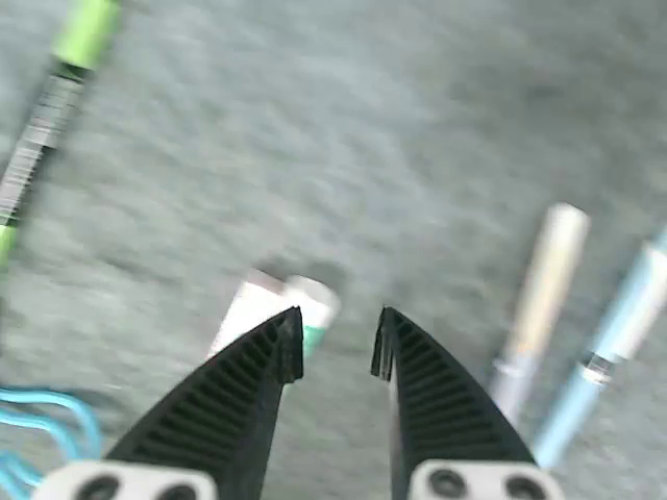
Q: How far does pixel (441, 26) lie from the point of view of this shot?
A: 17.3 centimeters
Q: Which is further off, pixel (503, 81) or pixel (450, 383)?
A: Pixel (503, 81)
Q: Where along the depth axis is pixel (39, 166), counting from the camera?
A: 19.3 centimeters
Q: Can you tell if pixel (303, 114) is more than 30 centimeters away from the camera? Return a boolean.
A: False
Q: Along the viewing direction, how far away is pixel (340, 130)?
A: 18.7 centimeters
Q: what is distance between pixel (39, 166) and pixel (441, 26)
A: 16.9 centimeters
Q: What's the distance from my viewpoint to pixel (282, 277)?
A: 21.2 centimeters
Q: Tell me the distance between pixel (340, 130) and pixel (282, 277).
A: 7.0 centimeters
